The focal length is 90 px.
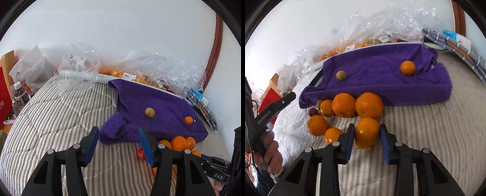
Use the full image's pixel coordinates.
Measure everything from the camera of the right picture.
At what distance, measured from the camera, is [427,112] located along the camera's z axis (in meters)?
0.124

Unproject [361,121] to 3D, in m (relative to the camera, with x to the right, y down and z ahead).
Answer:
(-0.007, 0.023, 0.111)

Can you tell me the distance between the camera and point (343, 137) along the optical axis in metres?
0.087

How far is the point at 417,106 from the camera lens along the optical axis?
13.6 centimetres

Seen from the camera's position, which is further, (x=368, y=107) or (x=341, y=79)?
(x=341, y=79)

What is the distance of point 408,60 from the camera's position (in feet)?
0.680

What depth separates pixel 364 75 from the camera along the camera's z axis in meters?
0.220

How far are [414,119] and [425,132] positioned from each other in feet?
0.087

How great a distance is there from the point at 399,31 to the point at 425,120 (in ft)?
1.100

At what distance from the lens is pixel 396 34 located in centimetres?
26.6

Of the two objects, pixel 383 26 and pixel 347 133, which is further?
pixel 383 26

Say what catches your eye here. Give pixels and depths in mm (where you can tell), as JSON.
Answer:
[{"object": "small green-brown fruit", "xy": [341, 75], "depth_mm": 224}, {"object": "small orange", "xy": [408, 68], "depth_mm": 163}, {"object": "tissue pack", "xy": [464, 42]}, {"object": "small red fruit", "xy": [313, 111], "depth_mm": 174}, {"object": "purple towel", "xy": [380, 72], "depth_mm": 210}]

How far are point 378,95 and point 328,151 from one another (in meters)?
0.103

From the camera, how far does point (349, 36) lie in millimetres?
364

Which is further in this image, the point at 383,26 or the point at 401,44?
the point at 383,26

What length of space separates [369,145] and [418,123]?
7.7 centimetres

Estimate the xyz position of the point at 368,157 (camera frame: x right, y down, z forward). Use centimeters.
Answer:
(0.1, 7.4, 10.9)

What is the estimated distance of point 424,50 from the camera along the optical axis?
190mm
